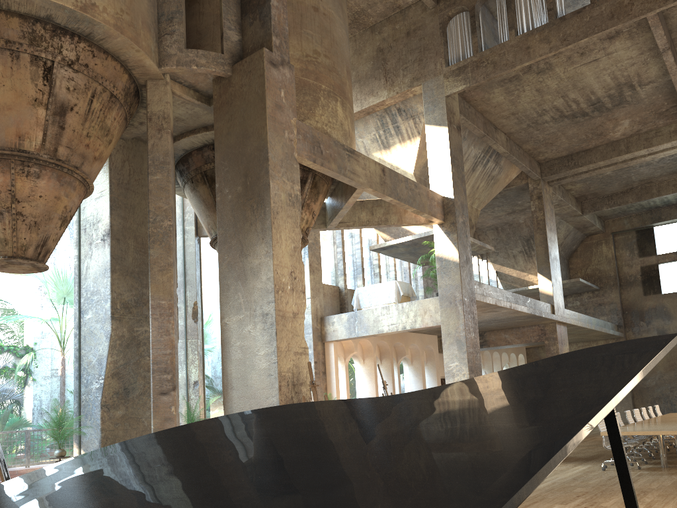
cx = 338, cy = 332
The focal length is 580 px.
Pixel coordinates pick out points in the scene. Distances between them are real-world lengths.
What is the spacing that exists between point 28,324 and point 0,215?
1493 inches

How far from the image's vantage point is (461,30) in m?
14.3

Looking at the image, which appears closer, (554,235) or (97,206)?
(97,206)

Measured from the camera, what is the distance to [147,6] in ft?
26.1

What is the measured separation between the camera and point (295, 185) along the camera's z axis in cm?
819

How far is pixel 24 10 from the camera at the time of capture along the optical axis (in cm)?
685

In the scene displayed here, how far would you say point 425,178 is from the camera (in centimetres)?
1677

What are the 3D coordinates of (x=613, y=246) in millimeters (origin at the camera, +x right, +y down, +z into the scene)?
(12729, -3993, 26923)

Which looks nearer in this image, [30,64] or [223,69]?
[30,64]

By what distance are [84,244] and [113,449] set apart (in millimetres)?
9984

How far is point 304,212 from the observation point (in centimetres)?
1133

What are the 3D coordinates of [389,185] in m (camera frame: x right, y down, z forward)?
(1.04, -3.03, 11.97)

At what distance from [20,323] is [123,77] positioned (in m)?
42.8

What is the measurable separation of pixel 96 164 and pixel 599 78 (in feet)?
41.3

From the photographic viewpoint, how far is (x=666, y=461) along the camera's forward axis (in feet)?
36.3

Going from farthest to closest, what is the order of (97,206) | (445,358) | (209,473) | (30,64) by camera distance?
(445,358), (97,206), (30,64), (209,473)

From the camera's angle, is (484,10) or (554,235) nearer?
(484,10)

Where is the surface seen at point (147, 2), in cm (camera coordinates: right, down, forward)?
(-262, -450, 794)

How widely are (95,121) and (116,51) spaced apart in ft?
3.09

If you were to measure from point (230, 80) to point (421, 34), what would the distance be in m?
8.13

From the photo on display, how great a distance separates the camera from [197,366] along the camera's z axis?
1325 centimetres

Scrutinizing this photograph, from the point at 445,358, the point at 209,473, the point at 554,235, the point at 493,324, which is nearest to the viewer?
the point at 209,473

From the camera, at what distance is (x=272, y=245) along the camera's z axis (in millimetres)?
7675
